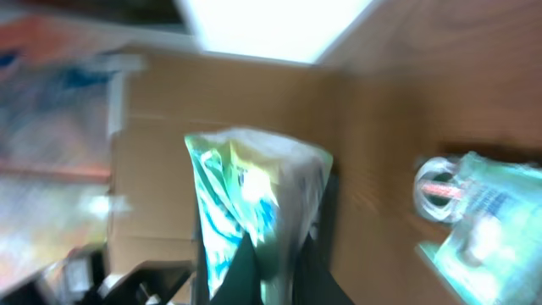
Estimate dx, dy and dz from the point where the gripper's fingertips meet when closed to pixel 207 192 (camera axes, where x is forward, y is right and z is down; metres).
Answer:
(0.010, -0.023, -0.019)

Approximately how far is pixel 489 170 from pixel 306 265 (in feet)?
0.64

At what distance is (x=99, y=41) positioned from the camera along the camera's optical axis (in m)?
0.86

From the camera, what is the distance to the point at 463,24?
267 millimetres

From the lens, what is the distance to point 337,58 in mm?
637

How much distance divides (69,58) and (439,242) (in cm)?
106.4

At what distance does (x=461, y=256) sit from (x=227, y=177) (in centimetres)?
20.2

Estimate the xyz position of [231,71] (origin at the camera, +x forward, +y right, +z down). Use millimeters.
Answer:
(878, -118, -254)

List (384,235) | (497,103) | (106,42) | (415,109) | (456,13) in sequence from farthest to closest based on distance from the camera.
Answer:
(106,42)
(384,235)
(415,109)
(456,13)
(497,103)

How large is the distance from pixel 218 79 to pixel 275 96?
7.44 inches

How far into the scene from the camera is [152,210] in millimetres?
893

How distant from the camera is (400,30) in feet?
1.25

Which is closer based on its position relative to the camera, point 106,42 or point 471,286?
point 471,286

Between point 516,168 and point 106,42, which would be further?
point 106,42

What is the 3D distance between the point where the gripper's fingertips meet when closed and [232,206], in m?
0.02

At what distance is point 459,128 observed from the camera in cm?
26.1

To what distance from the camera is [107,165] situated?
87.9 cm

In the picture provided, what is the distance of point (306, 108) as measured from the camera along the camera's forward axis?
2.920 ft

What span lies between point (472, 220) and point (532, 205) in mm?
37

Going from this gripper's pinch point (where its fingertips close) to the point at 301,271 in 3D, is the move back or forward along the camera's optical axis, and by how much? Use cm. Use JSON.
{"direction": "back", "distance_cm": 3.0}

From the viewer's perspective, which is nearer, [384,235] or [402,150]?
[402,150]

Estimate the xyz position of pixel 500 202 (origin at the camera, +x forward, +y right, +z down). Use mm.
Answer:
(179, 153, 34)

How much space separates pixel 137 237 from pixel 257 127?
535mm

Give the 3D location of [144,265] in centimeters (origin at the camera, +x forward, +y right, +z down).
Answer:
(38.0, -17.3, 15.9)

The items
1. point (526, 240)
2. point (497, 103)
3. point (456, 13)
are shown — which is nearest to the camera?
point (526, 240)

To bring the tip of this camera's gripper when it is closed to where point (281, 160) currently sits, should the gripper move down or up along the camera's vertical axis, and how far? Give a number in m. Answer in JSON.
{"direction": "up", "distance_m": 0.032}

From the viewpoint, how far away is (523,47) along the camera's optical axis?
8.17 inches
